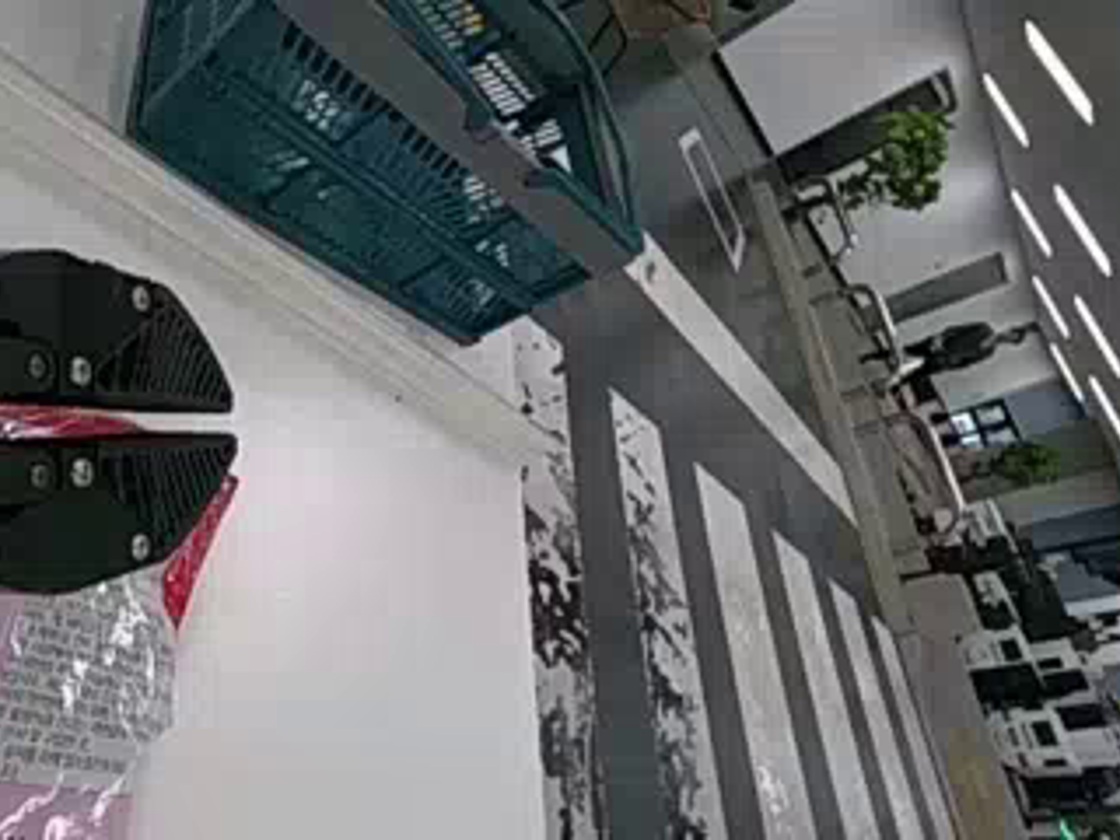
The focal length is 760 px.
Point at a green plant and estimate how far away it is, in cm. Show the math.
Position in the image: (897, 183)
Edges: (896, 113), (896, 204)
Apparent size = 204 - 113 = 91 px
Physical size ≈ 87.6 cm
Depth = focal length · physical size / apparent size = 760 · 87.6 / 91 = 731.6 cm
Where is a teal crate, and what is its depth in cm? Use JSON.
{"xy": [260, 117], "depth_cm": 39.4}
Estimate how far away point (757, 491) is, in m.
3.988
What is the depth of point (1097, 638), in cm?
910.1
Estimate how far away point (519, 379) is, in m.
2.305
